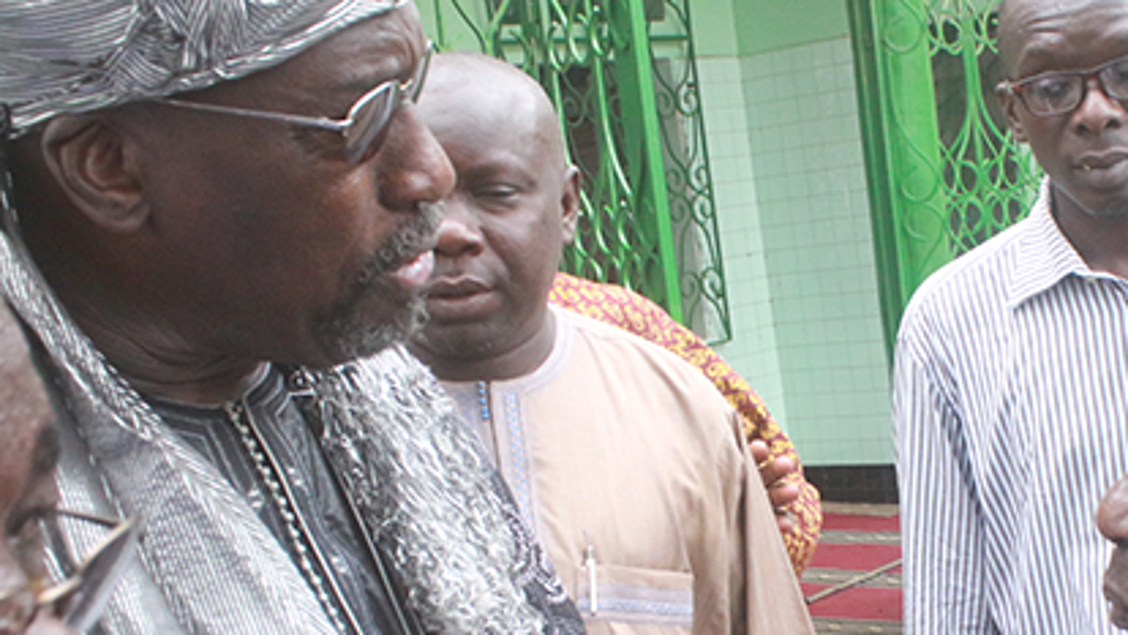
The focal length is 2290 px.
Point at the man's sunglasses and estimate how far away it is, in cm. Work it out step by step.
Position in the image: (355, 118)
Opposite edges: (164, 104), (420, 96)
Span in the image = sqrt((420 - 164)^2 + (104 - 96)^2) = 256 px
Physical span: about 11.7 cm
Distance from the camera = focal length * physical span / span in the image = 2290 * 11.7 / 256 = 104.7 cm
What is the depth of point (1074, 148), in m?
1.626
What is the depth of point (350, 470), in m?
1.144
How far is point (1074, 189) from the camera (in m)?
1.628
